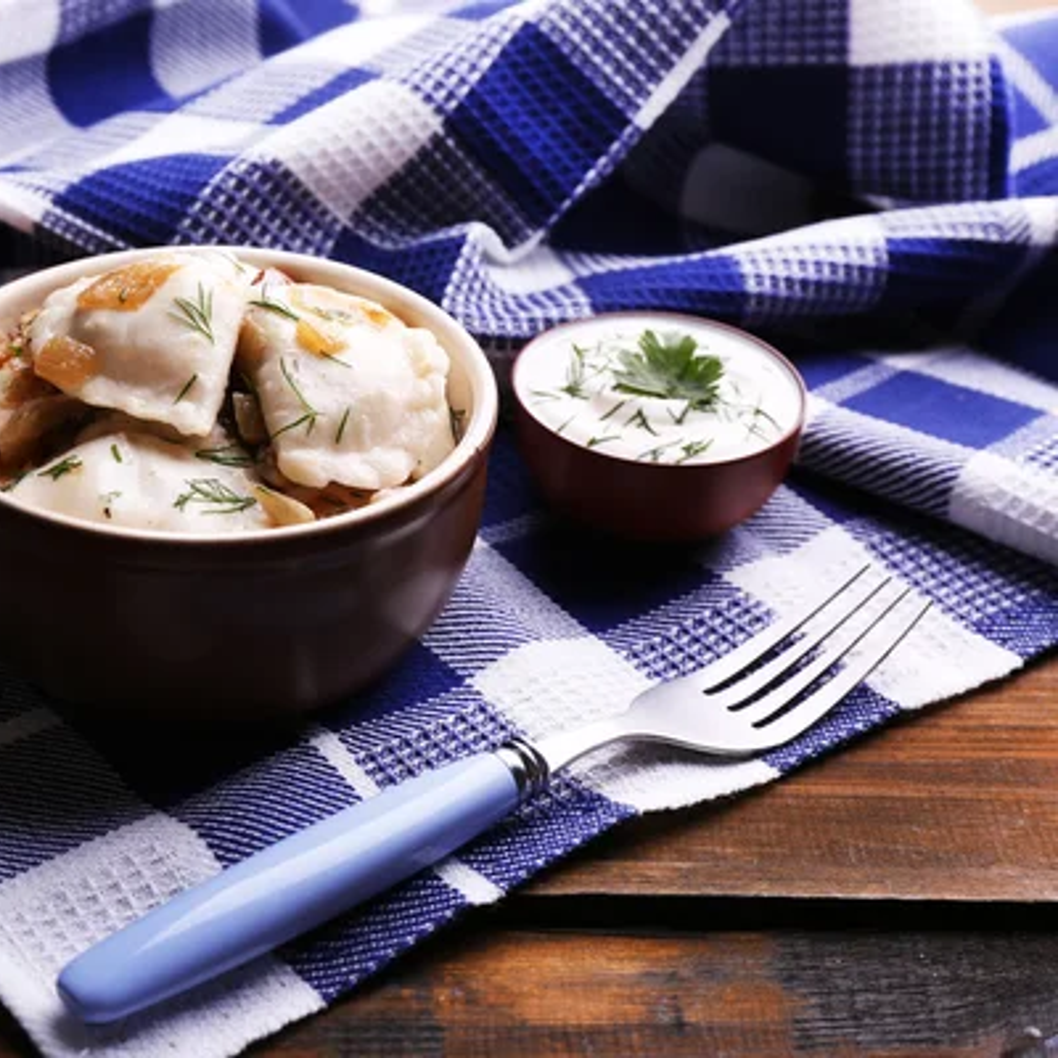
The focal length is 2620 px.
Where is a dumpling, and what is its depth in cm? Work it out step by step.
Pixel: (146, 488)
Edge pixels: (17, 482), (310, 517)
Size in pixels = √((310 - 17)² + (517 - 482)²) = 295 px
True size ≈ 6.4 cm
Distance = focal length × true size / size in pixels = 2620 × 6.4 / 295 = 56.8 cm
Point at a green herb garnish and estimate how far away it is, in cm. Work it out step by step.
Pixel: (670, 371)
Edge pixels: (620, 363), (720, 376)
Size in pixels = √((720 - 620)² + (376 - 363)²) = 101 px
True size ≈ 2.6 cm
Distance = focal length × true size / size in pixels = 2620 × 2.6 / 101 = 67.4 cm
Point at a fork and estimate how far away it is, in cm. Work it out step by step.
Pixel: (477, 805)
Edge pixels: (64, 995), (929, 607)
Size in pixels = √((929 - 64)² + (995 - 607)²) = 948 px
True size ≈ 20.0 cm
Distance = focal length × true size / size in pixels = 2620 × 20.0 / 948 = 55.3 cm
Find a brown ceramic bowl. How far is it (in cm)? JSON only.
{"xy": [194, 583], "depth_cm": 55.3}
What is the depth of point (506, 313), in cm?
72.6
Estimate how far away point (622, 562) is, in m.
0.67
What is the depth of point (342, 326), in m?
0.59
